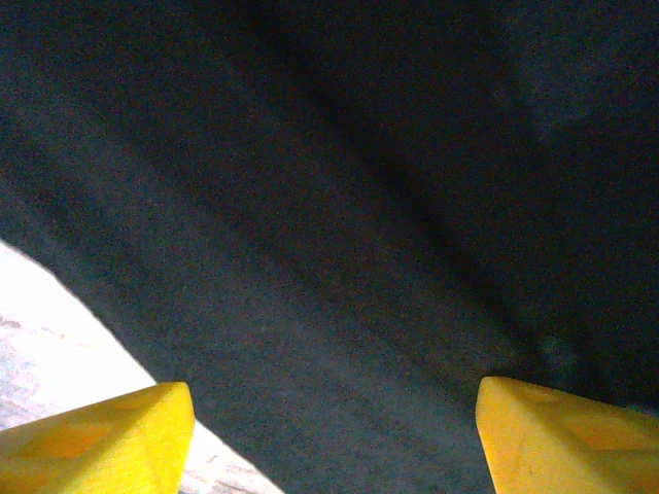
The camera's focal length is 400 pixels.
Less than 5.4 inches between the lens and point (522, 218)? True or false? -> true
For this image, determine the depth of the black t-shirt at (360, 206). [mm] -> That's 77 millimeters.
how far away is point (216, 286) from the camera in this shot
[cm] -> Around 11.2 centimeters.
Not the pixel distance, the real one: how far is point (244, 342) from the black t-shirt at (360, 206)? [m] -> About 0.068 meters apart.
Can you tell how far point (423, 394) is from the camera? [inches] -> Point (423, 394) sits about 4.2 inches away.
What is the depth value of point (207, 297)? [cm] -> Point (207, 297) sits about 11.7 centimeters away.
